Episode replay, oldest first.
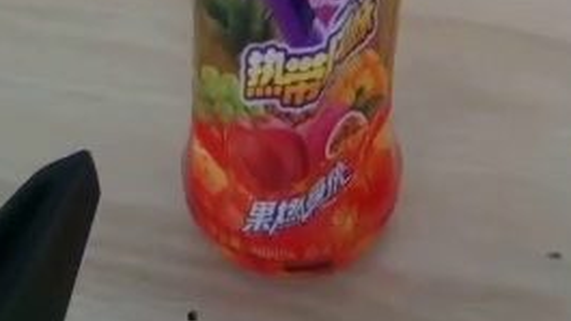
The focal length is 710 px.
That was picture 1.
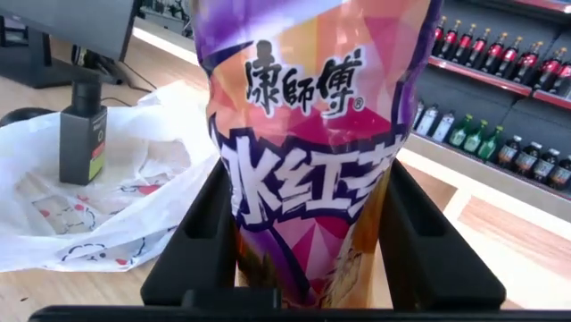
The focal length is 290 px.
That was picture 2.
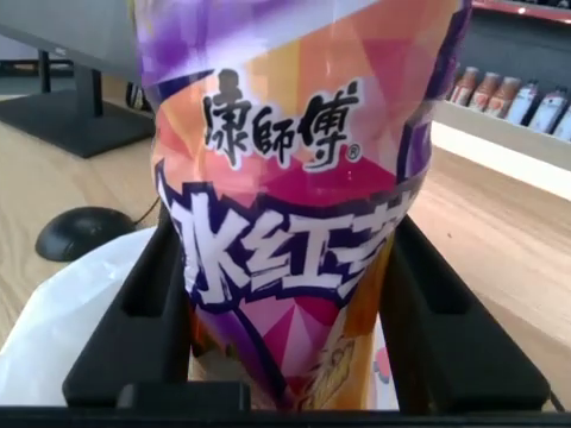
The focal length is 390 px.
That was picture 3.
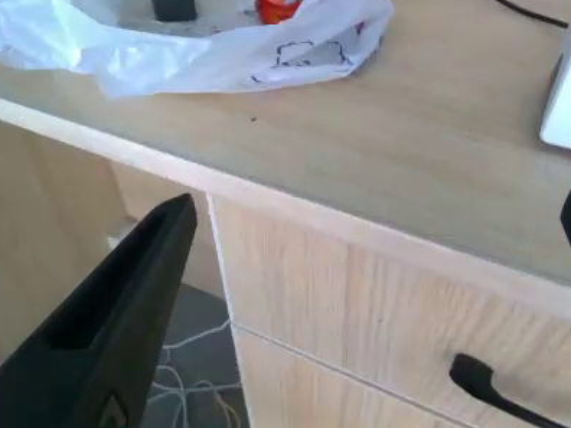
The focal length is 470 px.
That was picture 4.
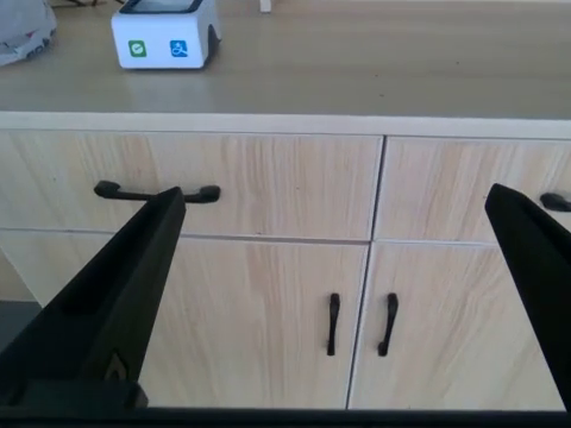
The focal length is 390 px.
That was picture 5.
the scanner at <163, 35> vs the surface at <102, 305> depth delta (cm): 33.4
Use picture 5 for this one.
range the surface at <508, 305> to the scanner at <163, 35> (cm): 52.4
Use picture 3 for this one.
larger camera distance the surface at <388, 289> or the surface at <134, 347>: surface at <388, 289>
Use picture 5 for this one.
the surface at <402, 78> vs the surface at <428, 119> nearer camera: surface at <428, 119>
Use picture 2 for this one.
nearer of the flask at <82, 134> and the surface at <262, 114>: surface at <262, 114>
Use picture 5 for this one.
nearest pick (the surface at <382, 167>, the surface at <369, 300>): surface at <382, 167>
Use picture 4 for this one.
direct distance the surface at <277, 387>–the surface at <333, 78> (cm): 23.9
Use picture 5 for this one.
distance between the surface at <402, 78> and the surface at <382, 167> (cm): 11.0
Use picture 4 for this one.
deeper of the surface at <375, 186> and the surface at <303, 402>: surface at <303, 402>
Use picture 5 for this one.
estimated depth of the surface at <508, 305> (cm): 48.8
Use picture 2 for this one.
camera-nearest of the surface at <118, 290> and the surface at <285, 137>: surface at <285, 137>
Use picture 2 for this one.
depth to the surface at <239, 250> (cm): 9.0
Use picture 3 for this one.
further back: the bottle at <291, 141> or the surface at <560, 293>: surface at <560, 293>
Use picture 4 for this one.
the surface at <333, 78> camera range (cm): 32.4
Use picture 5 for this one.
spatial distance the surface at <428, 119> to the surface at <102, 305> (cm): 31.7
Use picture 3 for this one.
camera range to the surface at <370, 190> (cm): 7.2
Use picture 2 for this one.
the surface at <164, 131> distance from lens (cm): 50.5
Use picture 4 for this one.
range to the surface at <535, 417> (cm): 22.4
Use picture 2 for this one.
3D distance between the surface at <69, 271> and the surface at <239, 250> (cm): 26.2
